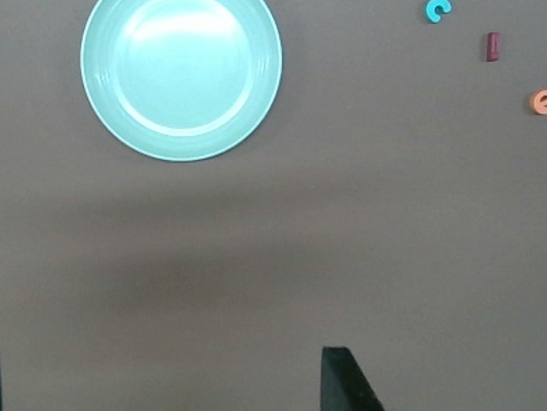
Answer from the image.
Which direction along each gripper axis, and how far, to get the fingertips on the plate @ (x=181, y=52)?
Left: 0.2 inches, up: 5.1 inches, forward: 15.7 inches
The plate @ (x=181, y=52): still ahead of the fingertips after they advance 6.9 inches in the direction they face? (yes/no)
Yes
